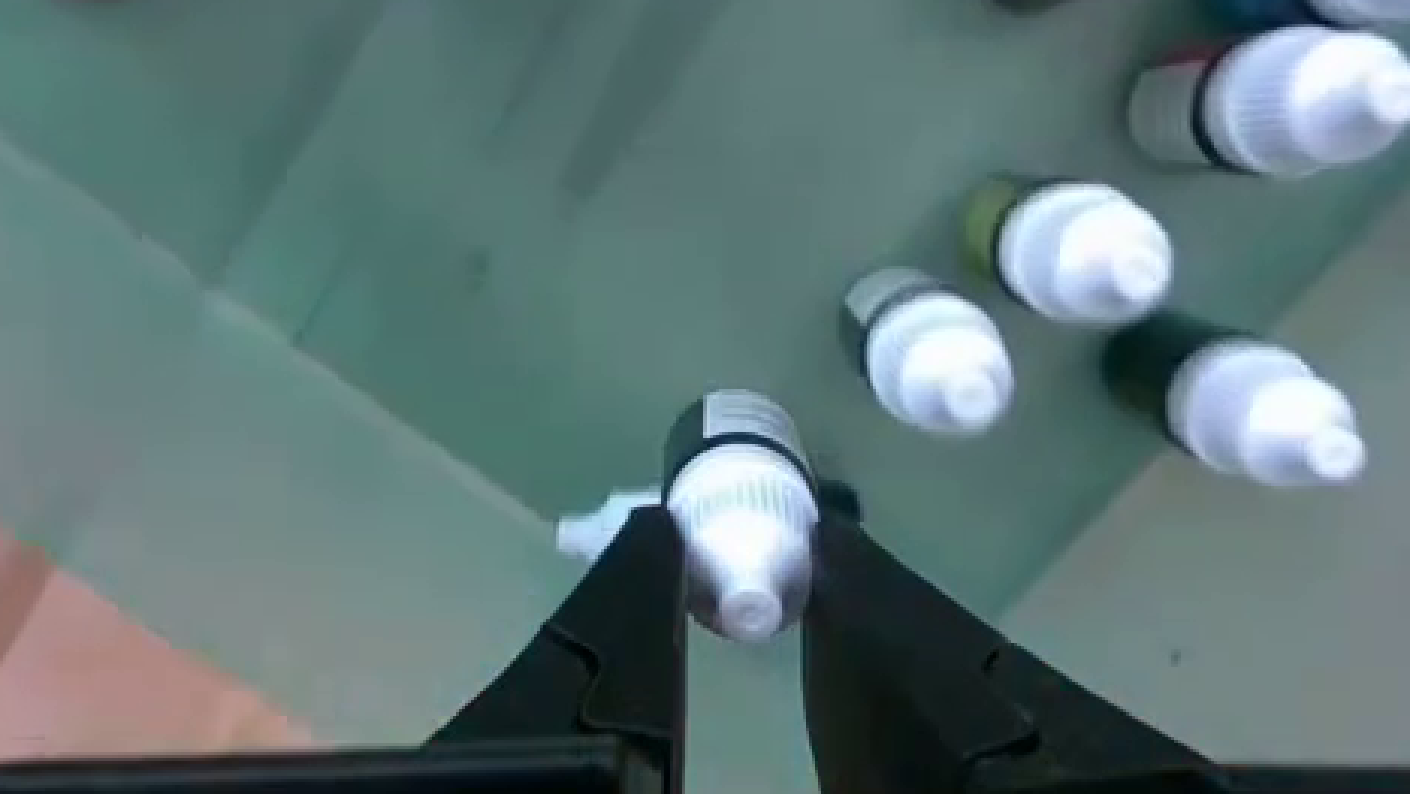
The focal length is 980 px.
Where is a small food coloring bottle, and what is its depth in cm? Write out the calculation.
Location: (741, 496)
Endpoints: (679, 531), (814, 498)
Span in pixels = √((814 - 679)² + (531 - 498)²) = 139 px
True span ≈ 1.5 cm
Distance = focal length × true span / span in pixels = 980 × 1.5 / 139 = 10.6 cm
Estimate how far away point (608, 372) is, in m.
0.167
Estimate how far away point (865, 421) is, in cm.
16.8
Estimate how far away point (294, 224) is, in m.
0.163
